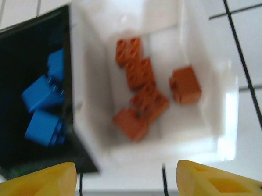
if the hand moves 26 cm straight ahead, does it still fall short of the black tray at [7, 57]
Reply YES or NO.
NO.
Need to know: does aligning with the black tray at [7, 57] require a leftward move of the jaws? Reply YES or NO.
YES.
